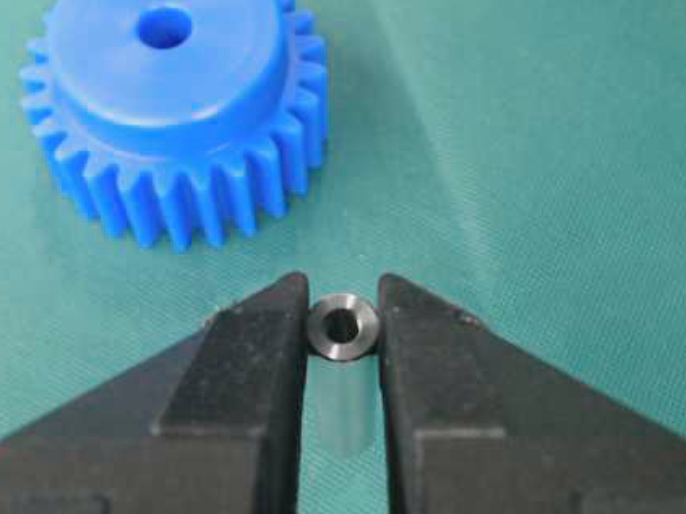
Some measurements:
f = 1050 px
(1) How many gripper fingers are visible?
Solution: Two fingers.
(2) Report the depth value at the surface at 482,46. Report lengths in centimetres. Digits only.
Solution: 31.4
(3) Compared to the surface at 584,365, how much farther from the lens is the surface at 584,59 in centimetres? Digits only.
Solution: 4.6
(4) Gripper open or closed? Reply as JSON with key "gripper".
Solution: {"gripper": "closed"}
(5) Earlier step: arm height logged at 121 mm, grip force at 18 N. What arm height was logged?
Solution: The logged arm height was 121 mm.
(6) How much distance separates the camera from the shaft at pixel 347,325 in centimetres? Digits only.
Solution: 16.2
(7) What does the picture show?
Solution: Two dark gripper fingers hold a round metal part with a hole in its end, above a green surface with a blue gear on it.
